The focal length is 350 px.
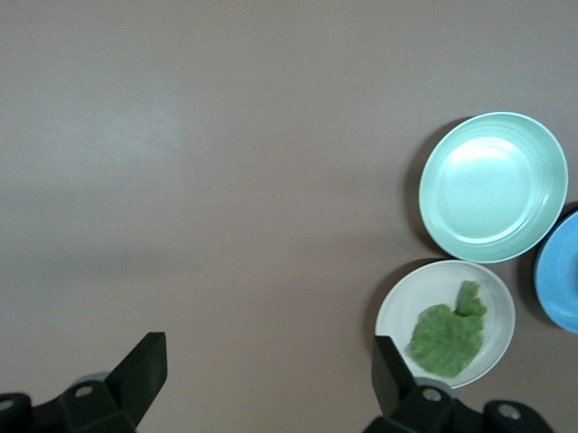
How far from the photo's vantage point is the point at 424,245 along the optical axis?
48.8 cm

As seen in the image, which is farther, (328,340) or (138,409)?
(328,340)

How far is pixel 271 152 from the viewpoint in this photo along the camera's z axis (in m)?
0.46

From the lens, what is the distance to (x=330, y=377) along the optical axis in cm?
52.1

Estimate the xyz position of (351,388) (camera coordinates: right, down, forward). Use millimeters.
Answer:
(90, 254, 526)

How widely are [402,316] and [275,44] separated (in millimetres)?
402

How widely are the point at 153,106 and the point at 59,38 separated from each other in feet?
0.43

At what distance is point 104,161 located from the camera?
0.45 metres

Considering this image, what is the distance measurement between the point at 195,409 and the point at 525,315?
1.680 ft

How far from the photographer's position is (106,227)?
1.527 feet

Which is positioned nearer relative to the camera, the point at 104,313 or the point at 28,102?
the point at 28,102

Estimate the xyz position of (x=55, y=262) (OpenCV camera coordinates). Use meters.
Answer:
(-0.321, 0.058, 0.472)

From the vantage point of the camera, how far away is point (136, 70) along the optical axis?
430 mm

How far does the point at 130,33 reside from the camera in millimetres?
421

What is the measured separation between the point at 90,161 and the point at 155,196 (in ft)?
0.30

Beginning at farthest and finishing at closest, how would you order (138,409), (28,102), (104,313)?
(104,313)
(28,102)
(138,409)

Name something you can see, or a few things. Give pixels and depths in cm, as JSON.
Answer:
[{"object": "empty pale mint-green plate", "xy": [492, 187], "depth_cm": 46.7}, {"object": "beige plate", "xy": [408, 302], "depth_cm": 49.4}, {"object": "crinkled green lettuce", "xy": [449, 335], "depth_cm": 50.1}]

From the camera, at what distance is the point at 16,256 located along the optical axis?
468 mm
